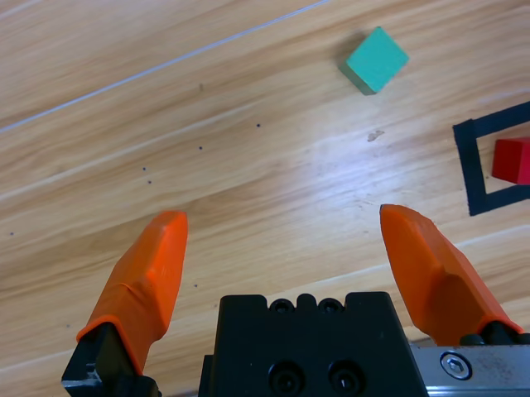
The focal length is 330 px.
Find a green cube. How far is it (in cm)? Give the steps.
Pixel: (378, 59)
Edges: (358, 47), (391, 79)
Apparent size = sqrt((391 - 358)^2 + (79 - 47)^2) = 46 px
Real size: about 4.0 cm
Distance = focal length * real size / apparent size = 330 * 4.0 / 46 = 28.7 cm
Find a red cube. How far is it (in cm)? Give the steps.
Pixel: (512, 152)
Edges: (510, 139), (510, 181)
Apparent size = 181 - 139 = 42 px
Real size: about 4.1 cm
Distance = focal length * real size / apparent size = 330 * 4.1 / 42 = 32.2 cm
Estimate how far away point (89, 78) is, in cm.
34.1
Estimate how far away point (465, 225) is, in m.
0.359
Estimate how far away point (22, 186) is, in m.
0.378
